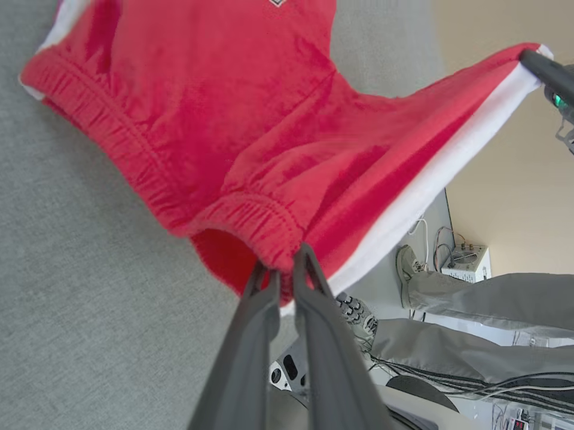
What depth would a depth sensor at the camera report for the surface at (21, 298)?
It's 0.139 m away.
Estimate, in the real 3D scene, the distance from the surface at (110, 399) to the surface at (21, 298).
Somewhere around 0.080 m.
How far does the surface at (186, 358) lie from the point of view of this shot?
The camera is 0.202 m from the surface at (186, 358).
